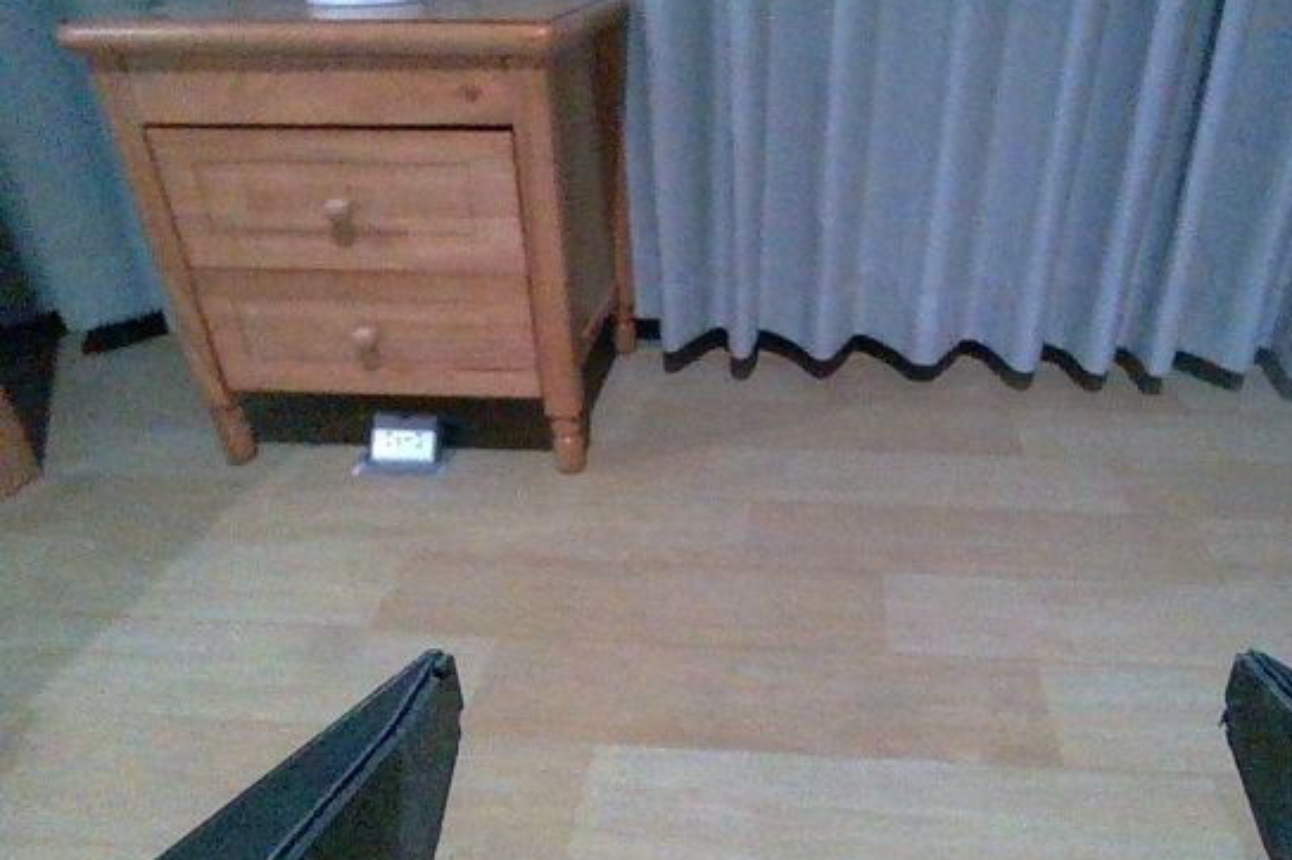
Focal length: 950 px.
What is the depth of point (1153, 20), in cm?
111.3
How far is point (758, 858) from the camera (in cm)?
70.8
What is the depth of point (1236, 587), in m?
0.982
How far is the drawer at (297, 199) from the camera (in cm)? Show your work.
Real span ≈ 36.6 cm
Endpoints: (169, 199), (518, 199)
Apparent span = 518 - 169 = 349 px
Depth = focal length * real span / apparent span = 950 * 36.6 / 349 = 99.6 cm
